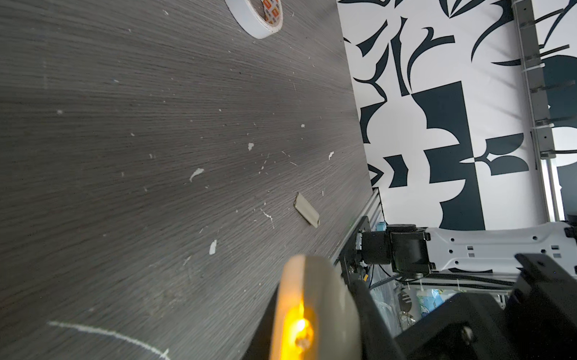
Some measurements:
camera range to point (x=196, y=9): 9 inches
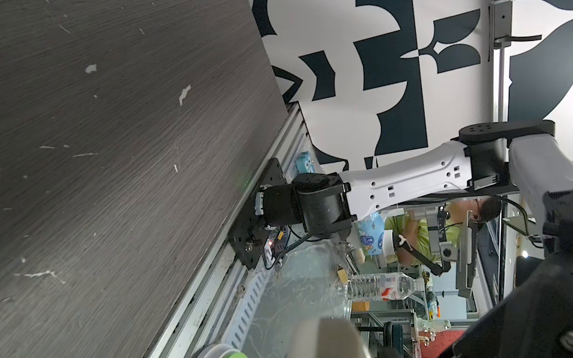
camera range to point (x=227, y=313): 16 inches
